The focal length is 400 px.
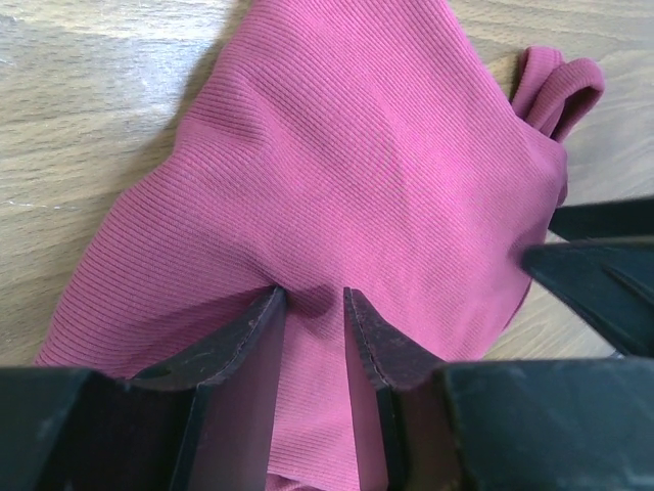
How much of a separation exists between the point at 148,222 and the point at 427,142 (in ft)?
0.370

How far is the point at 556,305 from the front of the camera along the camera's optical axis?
33.8cm

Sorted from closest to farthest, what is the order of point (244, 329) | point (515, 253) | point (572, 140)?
point (244, 329), point (515, 253), point (572, 140)

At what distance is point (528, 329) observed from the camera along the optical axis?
32.0cm

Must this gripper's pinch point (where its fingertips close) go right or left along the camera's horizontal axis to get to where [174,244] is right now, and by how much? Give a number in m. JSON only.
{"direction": "left", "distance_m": 0.040}

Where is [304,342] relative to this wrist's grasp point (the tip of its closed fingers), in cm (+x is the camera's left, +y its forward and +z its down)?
(0.4, 1.0, 2.0)

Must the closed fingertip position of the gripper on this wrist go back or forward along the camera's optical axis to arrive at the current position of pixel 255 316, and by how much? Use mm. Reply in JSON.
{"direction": "back", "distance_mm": 40}

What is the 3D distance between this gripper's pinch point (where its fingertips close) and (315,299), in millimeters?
4

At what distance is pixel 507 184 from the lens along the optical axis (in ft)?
0.644

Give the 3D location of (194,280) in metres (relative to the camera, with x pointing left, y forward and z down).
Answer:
(0.043, 0.127, 0.009)

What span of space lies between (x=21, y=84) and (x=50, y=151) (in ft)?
0.058

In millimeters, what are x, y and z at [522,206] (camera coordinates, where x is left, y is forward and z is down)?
(-100, 207, -23)

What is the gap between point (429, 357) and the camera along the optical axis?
81 mm

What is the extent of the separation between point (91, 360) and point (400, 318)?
4.85 inches

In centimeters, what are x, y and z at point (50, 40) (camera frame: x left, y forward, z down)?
(7.5, 10.6, -5.6)

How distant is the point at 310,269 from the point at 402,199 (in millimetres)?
48

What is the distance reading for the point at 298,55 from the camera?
12.6 centimetres

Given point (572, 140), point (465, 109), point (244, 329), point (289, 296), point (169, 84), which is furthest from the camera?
point (572, 140)

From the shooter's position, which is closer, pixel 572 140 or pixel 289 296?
pixel 289 296

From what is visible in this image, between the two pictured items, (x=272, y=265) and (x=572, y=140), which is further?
(x=572, y=140)

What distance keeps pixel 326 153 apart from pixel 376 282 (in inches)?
2.38

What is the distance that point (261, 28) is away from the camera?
123 mm

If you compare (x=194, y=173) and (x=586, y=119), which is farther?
(x=586, y=119)

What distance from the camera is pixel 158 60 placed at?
0.121 m

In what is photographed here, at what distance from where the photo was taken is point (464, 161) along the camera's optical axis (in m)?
0.180

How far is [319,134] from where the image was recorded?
0.136 m
